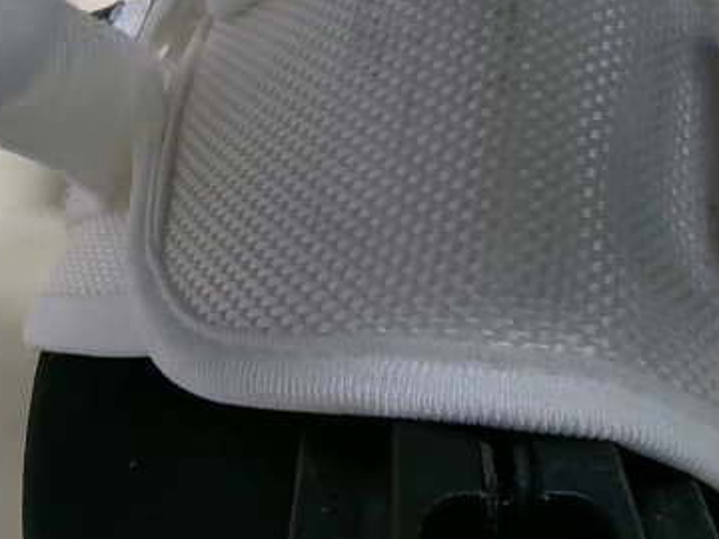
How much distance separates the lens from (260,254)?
75 millimetres

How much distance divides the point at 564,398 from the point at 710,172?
0.030 metres

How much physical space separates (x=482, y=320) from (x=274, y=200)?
0.083 feet

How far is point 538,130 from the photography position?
0.070 metres

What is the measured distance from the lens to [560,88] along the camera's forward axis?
0.235ft

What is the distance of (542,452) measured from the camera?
6.1 centimetres

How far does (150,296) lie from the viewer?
8.1 centimetres

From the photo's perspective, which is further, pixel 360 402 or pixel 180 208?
pixel 180 208

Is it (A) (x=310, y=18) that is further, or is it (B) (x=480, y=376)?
(A) (x=310, y=18)

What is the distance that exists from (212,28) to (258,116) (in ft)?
0.074

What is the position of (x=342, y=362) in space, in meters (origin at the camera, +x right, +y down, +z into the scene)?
(-0.001, 0.008, 0.065)

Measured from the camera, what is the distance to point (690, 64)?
0.077 metres

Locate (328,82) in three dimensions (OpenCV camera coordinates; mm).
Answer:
(-3, -19, 80)

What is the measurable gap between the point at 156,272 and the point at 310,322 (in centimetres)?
2.2

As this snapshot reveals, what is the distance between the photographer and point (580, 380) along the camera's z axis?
62 millimetres

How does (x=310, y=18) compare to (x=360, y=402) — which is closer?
(x=360, y=402)

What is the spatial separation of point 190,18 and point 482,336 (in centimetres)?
6.5

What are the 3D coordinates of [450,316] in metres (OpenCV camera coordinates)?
(0.007, 0.004, 0.064)

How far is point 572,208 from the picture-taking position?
6.8cm

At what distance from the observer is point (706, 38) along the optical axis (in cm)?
7.8
